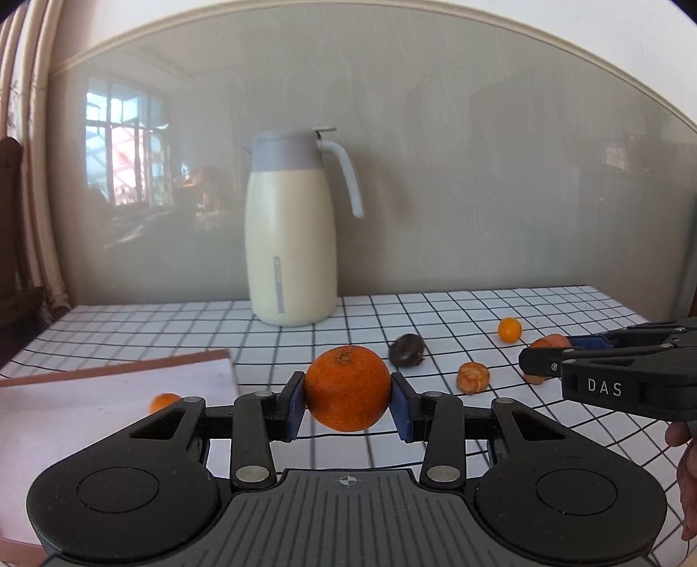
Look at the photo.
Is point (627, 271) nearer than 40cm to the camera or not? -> No
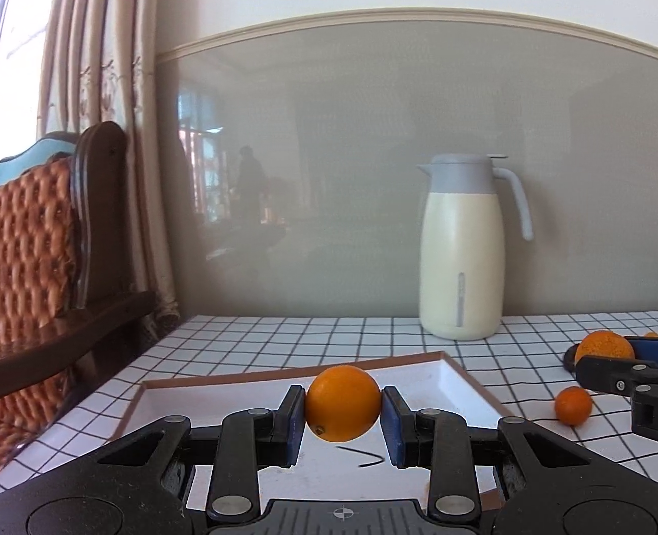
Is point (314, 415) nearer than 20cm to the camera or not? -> Yes
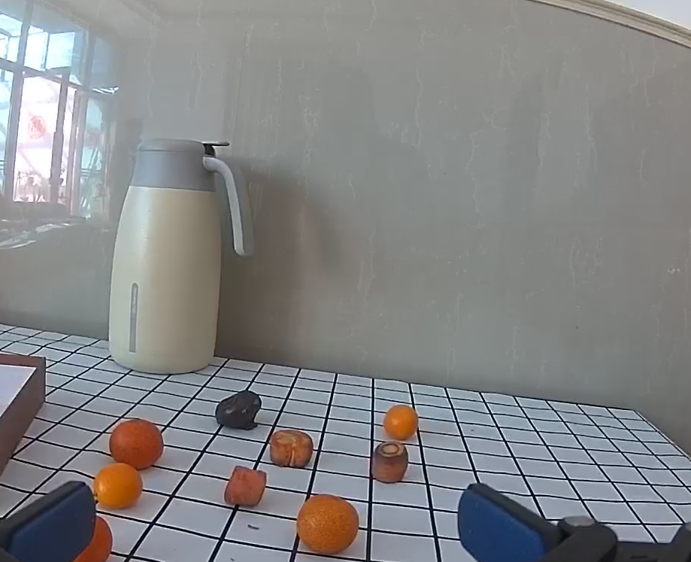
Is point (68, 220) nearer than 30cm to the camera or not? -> No
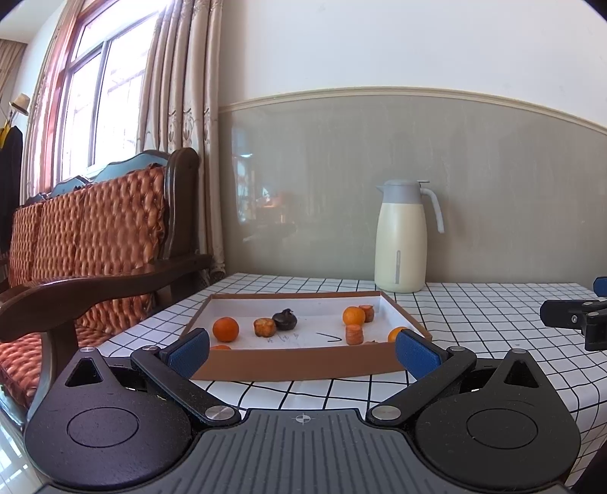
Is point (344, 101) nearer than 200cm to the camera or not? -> Yes
